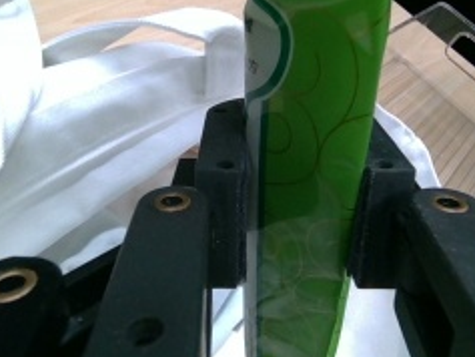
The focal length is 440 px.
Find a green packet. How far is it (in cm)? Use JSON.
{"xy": [317, 9], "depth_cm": 6.9}
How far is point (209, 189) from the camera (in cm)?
8.3
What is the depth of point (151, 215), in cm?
7.3
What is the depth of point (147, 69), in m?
0.22
